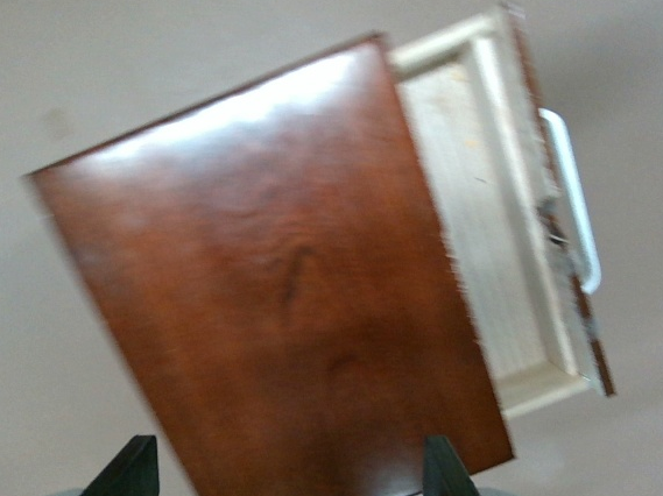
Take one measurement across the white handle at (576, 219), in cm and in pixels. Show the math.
Real size ≈ 21.2 cm
Edges: (551, 111), (594, 290)
Size in pixels = sqrt((594 - 551)^2 + (290 - 111)^2) = 184 px
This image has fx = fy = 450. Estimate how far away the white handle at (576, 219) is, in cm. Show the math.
Distance from the camera = focal length * real size / size in pixels = 450 * 21.2 / 184 = 51.8 cm
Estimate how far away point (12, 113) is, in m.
0.49
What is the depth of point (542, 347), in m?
0.43
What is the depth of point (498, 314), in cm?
43.0
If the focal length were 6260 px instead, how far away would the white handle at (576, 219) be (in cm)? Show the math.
Distance from the camera = focal length * real size / size in pixels = 6260 * 21.2 / 184 = 721.3 cm
